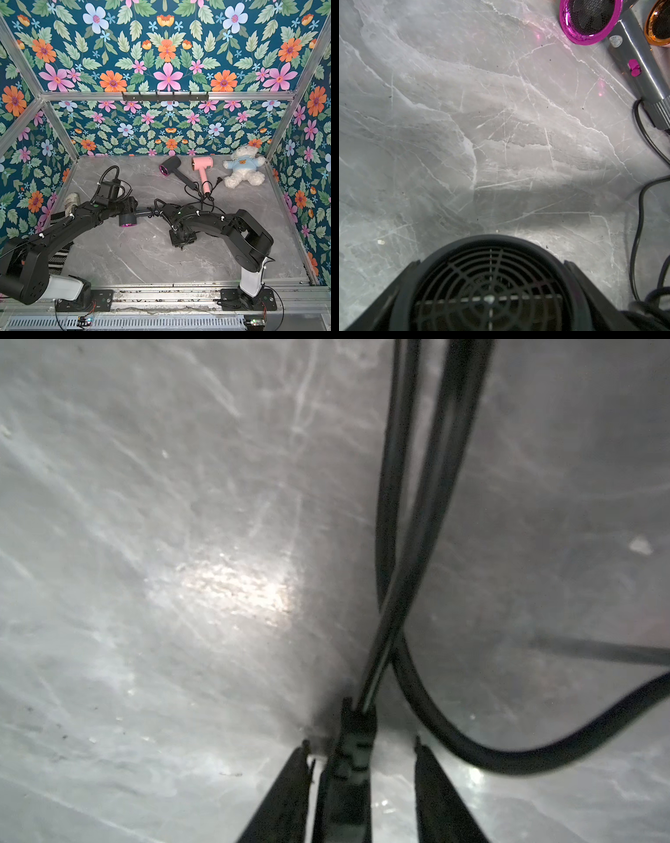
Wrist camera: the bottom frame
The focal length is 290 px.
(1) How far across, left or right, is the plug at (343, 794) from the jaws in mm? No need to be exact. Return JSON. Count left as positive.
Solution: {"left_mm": 3}
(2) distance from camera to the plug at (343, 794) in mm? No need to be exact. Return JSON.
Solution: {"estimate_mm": 75}
